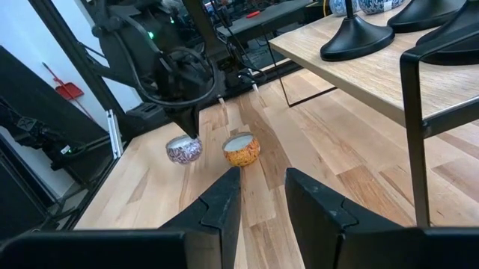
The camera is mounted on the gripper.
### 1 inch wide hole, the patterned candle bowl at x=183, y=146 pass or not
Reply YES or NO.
NO

